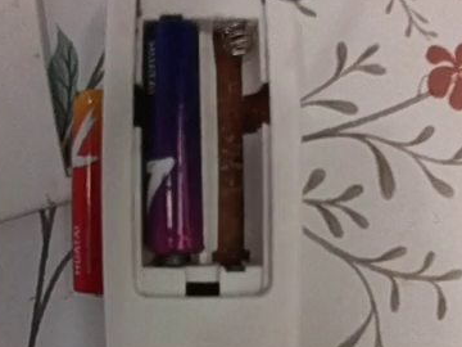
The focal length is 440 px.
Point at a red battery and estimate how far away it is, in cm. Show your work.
Position in the image: (87, 267)
Edge pixels: (86, 91), (86, 293)
Span in pixels = 293 - 91 = 202 px
Real span ≈ 4.3 cm
Depth = focal length × real span / span in pixels = 440 × 4.3 / 202 = 9.4 cm
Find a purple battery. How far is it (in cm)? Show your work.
Position in the image: (173, 199)
Edge pixels: (171, 17), (174, 265)
Span in pixels = √((174 - 171)² + (265 - 17)²) = 248 px
Real span ≈ 4.6 cm
Depth = focal length × real span / span in pixels = 440 × 4.6 / 248 = 8.2 cm
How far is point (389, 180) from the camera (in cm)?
9.2
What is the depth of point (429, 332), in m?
0.092
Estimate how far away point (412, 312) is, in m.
0.093
